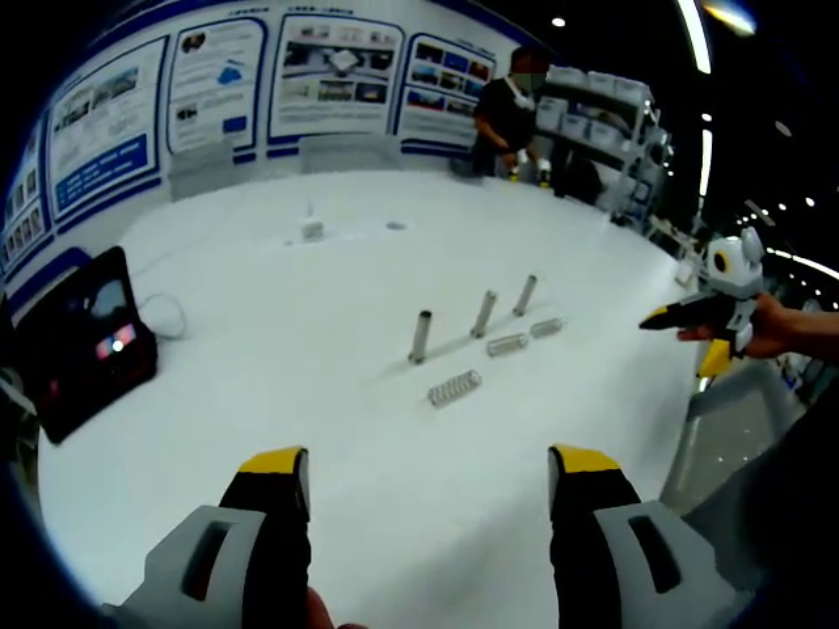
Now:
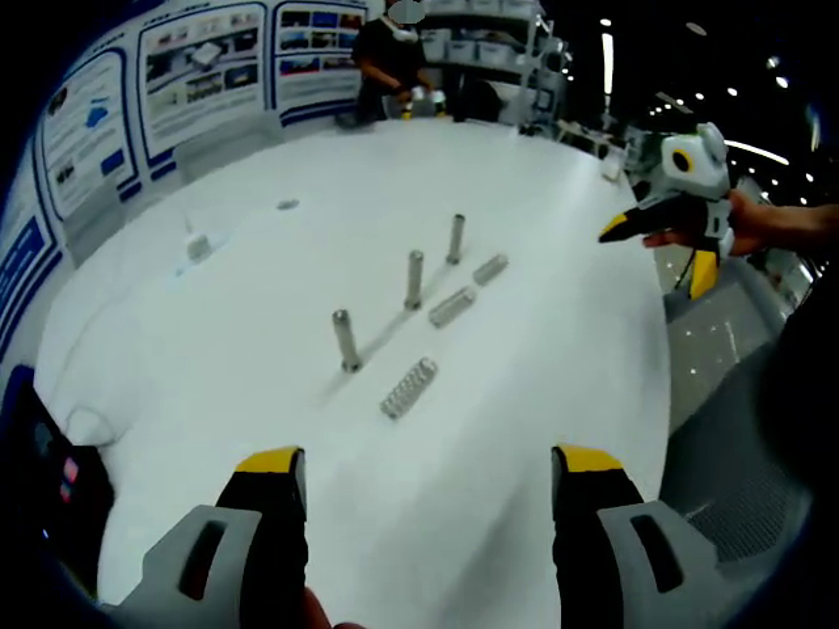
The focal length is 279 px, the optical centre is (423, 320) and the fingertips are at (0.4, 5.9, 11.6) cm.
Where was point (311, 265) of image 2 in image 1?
[405, 278]
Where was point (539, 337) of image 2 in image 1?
[568, 390]
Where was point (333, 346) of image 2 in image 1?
[409, 337]
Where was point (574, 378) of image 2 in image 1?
[586, 428]
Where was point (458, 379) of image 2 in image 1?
[493, 396]
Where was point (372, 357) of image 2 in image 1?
[432, 360]
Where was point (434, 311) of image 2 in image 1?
[492, 342]
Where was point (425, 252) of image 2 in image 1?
[499, 294]
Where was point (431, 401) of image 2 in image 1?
[467, 404]
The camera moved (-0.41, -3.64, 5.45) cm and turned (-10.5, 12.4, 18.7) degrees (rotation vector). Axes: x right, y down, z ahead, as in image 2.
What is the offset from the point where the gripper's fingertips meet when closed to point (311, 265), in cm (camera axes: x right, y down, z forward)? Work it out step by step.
Match in image 1: (405, 278)
Lens distortion: too large to triangulate
Estimated depth ≈ 29.2 cm
Right of the camera ≈ -12.7 cm
Down from the camera ≈ -6.3 cm
From the fingertips = (right, down, depth) − fingertips = (-12.7, -6.3, 29.2) − (0.4, 5.9, 11.6) = (-13.1, -12.2, 17.6) cm
Between the fingers? no
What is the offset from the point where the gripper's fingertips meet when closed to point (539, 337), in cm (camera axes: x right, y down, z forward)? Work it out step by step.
Match in image 1: (568, 390)
Lens distortion: large, but it mostly cancels out here
Without the rotation = (568, 390) rotated by (10.5, -12.4, -18.7) degrees = (503, 299)
Shift in y = 299 − 337 = -38 px
Pixels from centre = 299 − 320 = -21 px
Depth = (focal length × move down − pixels from centre × move ahead) ÷ shift = (279 × (-3.64) − (-21) × 5.45) ÷ (-38) = (-1015.56 − (-114.45)) ÷ (-38) = -901.11 ÷ (-38) = 23.7 cm
Right of the camera ≈ 10.5 cm
Down from the camera ≈ 1.5 cm
From the fingertips = (right, down, depth) − fingertips = (10.5, 1.5, 23.7) − (0.4, 5.9, 11.6) = (10.1, -4.4, 12.1) cm
Between the fingers? no
